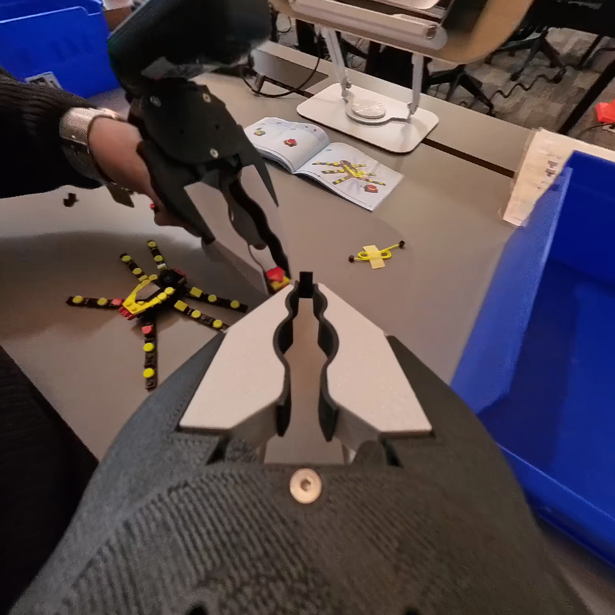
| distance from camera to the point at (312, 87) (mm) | 523 |
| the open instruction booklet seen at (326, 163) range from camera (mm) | 378 |
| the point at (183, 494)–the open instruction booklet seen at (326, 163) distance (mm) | 415 |
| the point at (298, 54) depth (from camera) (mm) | 601 |
